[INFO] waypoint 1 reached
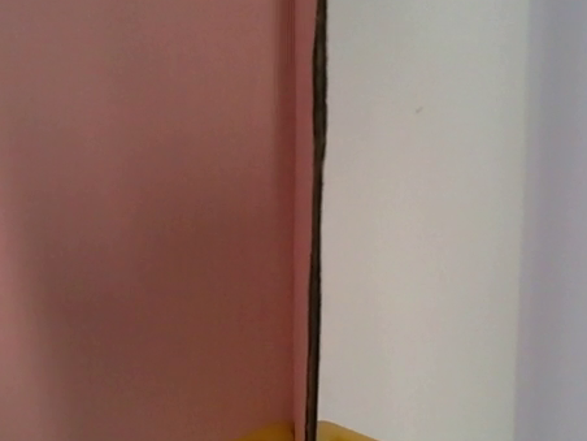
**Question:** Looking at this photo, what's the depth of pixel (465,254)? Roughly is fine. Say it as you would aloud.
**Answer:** Thirty-four centimetres

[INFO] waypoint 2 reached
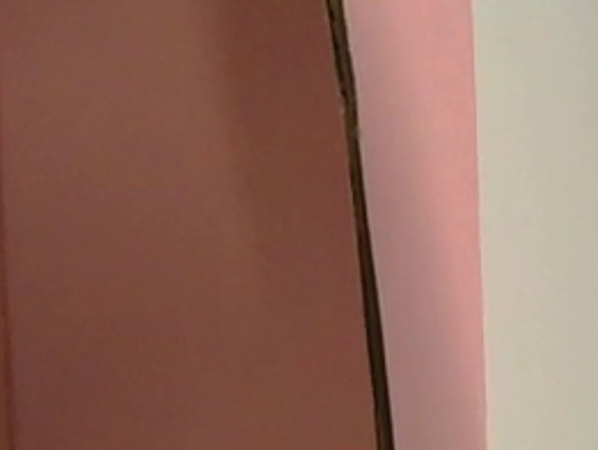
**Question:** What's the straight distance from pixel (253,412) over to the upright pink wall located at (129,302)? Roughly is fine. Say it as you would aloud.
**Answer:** Three centimetres

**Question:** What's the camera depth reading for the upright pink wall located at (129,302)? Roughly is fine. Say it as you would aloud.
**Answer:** Sixteen centimetres

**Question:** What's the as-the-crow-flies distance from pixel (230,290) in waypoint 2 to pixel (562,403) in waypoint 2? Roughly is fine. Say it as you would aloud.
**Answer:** Twenty-five centimetres

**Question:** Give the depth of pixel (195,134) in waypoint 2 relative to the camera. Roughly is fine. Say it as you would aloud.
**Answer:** Fifteen centimetres

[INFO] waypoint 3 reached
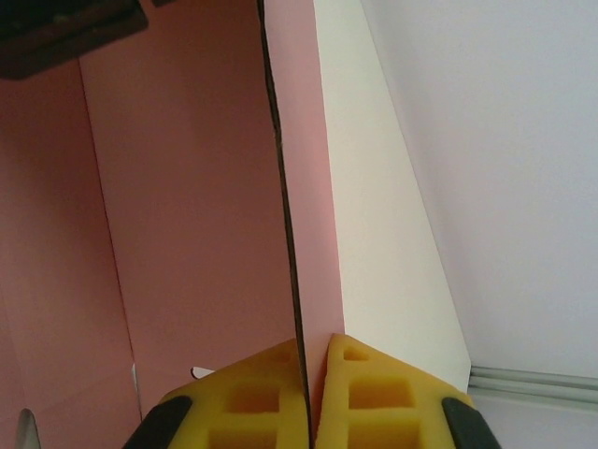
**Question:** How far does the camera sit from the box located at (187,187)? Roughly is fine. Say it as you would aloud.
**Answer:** Fifteen centimetres

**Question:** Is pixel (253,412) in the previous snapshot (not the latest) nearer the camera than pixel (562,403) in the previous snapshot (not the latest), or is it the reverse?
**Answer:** Pixel (253,412) in the previous snapshot (not the latest)

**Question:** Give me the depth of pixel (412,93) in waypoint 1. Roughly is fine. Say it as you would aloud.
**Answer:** Twenty-seven centimetres

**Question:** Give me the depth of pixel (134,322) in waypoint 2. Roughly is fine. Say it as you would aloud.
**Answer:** Sixteen centimetres

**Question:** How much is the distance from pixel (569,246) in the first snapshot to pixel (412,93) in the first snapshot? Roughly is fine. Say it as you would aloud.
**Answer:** Twenty-seven centimetres

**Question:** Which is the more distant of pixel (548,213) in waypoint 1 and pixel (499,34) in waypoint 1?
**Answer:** Pixel (548,213) in waypoint 1

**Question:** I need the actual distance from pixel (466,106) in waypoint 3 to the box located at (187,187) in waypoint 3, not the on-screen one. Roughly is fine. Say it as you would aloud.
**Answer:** Forty centimetres

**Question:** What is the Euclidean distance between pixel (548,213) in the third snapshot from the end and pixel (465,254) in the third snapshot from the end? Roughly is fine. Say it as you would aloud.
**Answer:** Sixteen centimetres

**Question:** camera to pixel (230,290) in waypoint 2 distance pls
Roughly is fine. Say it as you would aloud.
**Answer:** Fifteen centimetres

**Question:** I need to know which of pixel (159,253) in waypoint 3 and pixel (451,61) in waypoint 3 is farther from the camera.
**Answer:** Pixel (451,61) in waypoint 3

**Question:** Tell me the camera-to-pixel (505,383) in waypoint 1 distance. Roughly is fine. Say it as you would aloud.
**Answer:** Forty-four centimetres

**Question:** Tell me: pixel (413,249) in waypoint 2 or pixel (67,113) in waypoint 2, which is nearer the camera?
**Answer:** Pixel (413,249) in waypoint 2

